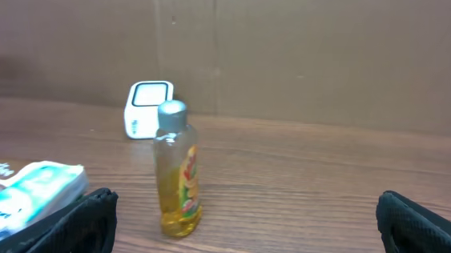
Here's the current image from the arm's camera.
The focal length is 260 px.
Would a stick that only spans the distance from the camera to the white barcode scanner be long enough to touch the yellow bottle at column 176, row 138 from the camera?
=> yes
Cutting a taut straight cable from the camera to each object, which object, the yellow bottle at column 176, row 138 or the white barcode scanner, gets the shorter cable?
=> the yellow bottle
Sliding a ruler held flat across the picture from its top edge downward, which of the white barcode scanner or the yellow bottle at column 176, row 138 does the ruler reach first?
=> the white barcode scanner
